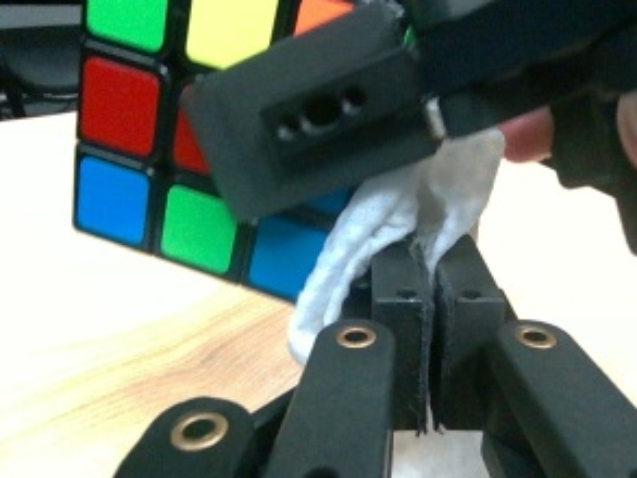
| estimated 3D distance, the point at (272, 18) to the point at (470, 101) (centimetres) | 3.2 |
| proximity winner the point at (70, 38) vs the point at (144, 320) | point at (144, 320) |
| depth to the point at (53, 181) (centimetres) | 32.5 |
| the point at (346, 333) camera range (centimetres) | 8.4 |
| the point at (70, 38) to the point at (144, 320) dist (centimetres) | 115.5 |
